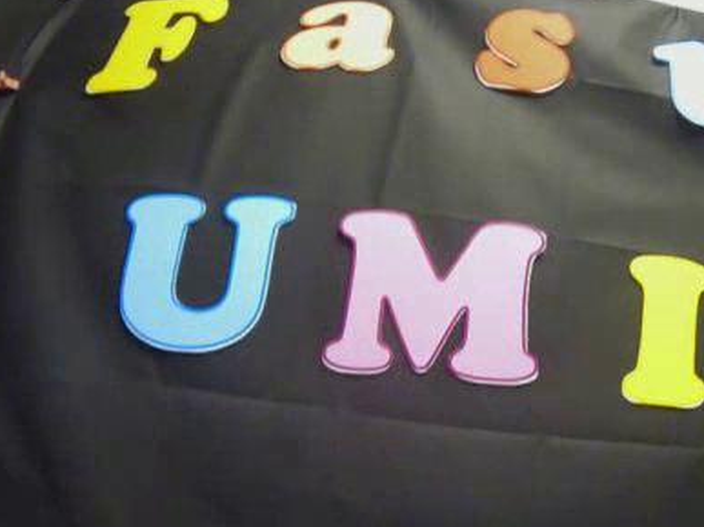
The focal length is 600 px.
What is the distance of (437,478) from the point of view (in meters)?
0.86

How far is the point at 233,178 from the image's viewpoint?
1104 mm

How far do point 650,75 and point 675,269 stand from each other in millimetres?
525

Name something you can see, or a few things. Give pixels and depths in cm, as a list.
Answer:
- black cloth wall [495,502]: 83.8 cm

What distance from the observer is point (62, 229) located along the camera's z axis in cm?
110.9

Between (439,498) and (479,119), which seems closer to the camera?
(439,498)

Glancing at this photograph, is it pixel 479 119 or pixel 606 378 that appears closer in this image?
pixel 606 378

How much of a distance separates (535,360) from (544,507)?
27.7 cm

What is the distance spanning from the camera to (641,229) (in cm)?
99.2

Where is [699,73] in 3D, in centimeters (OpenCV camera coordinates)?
(72.0, -52.8, 111.5)

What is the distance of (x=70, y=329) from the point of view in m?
1.03

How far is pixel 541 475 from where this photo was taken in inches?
33.28

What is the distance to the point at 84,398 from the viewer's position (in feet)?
3.21

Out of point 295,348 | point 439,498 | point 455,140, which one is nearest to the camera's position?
point 439,498

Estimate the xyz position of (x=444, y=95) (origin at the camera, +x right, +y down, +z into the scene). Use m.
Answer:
(0.161, -0.385, 1.139)

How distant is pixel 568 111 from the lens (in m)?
1.10

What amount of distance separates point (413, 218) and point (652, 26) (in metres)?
0.80

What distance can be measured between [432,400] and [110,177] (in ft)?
2.66
